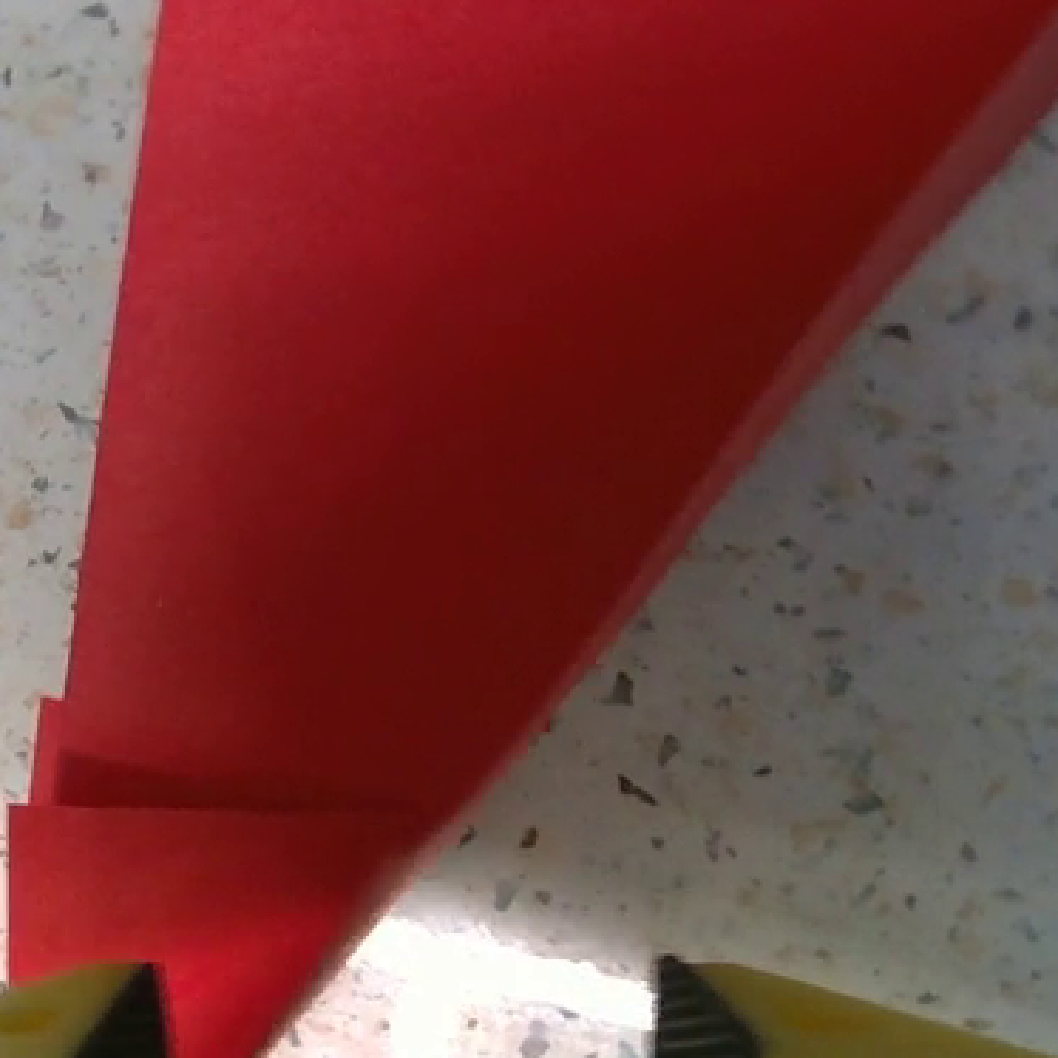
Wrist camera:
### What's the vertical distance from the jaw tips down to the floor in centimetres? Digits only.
2.5

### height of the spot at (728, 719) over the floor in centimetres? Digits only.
0.0

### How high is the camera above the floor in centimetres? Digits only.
10.8

